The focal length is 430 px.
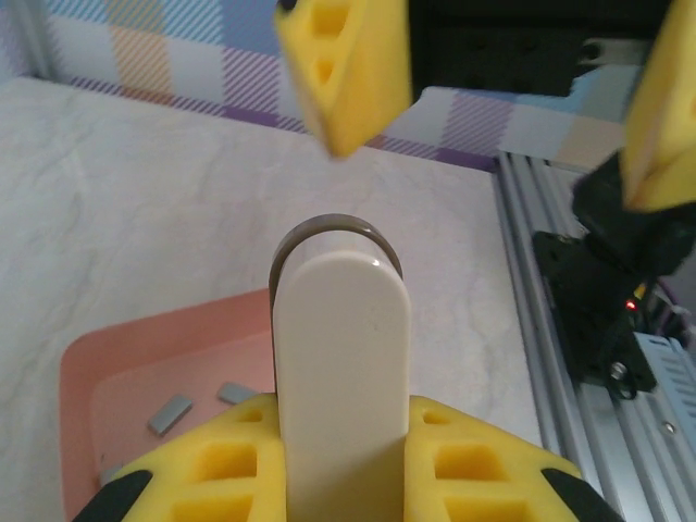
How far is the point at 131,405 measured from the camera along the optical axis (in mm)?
283

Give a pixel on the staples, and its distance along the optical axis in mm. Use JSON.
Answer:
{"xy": [170, 413], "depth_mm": 276}

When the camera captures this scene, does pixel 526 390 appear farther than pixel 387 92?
Yes

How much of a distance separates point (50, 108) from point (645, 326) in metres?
0.770

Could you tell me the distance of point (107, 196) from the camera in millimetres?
450

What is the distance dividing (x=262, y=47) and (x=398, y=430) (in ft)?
2.188

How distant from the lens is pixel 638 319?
42.8 centimetres

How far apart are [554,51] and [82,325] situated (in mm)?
348

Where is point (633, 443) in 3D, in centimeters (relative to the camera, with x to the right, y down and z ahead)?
(21.9, 13.6, 31.7)

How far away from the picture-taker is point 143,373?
301mm

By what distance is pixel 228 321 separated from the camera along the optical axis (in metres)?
0.319

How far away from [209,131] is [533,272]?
0.452 meters

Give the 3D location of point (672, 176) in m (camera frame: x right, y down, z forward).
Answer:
(0.060, -0.015, 0.076)

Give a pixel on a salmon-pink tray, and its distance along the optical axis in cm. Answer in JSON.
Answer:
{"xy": [87, 375], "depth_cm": 28.0}

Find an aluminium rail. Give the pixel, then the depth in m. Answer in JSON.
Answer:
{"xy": [524, 294], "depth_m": 0.422}

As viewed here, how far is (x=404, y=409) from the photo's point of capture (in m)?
0.071

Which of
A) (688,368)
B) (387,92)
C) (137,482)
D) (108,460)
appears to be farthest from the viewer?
(688,368)

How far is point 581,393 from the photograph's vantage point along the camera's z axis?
344mm

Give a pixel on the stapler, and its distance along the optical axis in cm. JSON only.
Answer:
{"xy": [339, 353], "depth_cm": 6.7}

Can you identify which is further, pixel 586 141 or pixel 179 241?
pixel 586 141

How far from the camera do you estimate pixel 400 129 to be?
672 millimetres
